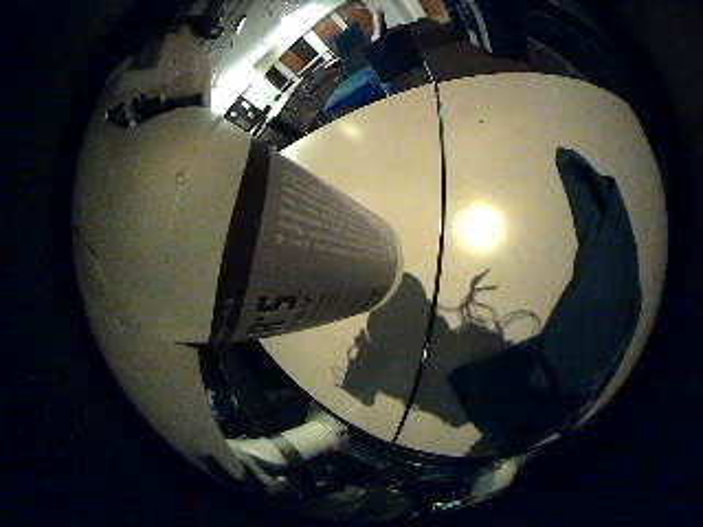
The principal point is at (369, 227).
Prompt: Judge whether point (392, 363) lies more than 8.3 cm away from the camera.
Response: Yes.

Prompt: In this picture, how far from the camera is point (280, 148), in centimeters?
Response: Maybe 250.1 cm.

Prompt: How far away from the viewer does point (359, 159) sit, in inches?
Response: Roughly 16.7 in.

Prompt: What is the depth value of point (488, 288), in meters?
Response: 0.180 m, roughly.

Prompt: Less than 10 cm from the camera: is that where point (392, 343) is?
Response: No.

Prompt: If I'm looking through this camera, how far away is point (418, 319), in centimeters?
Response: Estimated at 21.0 cm.

